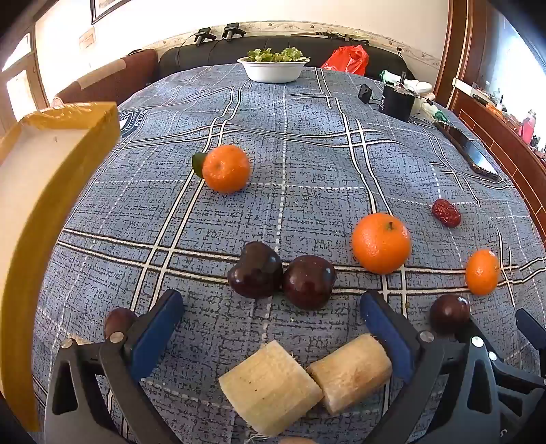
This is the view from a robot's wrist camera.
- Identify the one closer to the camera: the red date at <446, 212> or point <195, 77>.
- the red date at <446, 212>
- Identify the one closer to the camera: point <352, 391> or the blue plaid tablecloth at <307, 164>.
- point <352, 391>
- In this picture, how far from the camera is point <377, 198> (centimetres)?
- 15.4 cm
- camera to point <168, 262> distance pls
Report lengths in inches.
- 4.9 in
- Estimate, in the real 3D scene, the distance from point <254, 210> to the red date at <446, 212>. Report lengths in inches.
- 6.5 in
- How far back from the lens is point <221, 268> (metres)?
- 0.123 m
